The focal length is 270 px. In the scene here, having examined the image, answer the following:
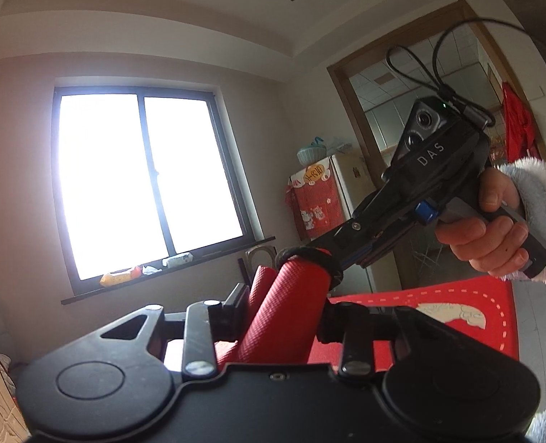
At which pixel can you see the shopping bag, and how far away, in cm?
[285, 312], 10.0 cm

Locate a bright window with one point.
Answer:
[148,179]

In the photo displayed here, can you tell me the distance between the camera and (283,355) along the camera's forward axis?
3.50 inches

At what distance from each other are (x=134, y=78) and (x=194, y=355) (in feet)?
8.194

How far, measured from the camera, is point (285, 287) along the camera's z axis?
107 mm

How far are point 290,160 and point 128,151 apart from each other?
1.626m

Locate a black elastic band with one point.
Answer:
(307, 256)

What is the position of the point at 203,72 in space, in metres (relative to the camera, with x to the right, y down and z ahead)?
(-0.709, -1.515, 2.378)

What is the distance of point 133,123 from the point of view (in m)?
1.909

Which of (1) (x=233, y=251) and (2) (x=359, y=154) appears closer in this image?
(1) (x=233, y=251)

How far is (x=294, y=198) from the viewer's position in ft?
7.779

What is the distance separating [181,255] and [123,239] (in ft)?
1.408

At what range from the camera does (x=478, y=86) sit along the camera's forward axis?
256.6cm

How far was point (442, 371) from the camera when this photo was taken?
0.050 meters

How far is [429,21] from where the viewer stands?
1.743 meters

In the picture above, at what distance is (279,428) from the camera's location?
4.1 cm

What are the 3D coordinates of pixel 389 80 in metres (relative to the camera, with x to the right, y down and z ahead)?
(1.577, -1.941, 3.058)

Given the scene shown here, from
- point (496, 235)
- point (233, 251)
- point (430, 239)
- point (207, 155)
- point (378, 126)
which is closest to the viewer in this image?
point (496, 235)

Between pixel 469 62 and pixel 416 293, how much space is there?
3.939 metres

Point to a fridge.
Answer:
[325,193]

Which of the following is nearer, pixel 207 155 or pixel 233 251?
pixel 233 251
